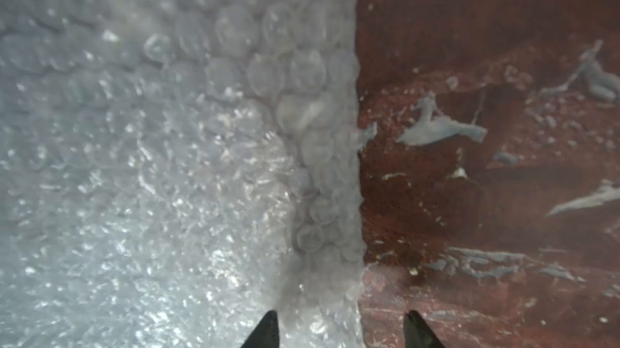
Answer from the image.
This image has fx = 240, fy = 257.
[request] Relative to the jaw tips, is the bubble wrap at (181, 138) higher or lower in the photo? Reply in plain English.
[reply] In the photo, the bubble wrap at (181, 138) appears higher than the jaw tips.
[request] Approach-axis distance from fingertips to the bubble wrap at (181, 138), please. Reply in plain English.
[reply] Depth-wise, along the approach, the bubble wrap lies in front of the fingers by 1.6 cm.
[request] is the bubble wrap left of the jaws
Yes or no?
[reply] yes
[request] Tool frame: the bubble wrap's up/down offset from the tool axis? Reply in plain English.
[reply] In the gripper's frame, the bubble wrap sits relative to its pointing line, up or down, at 6.5 cm up.
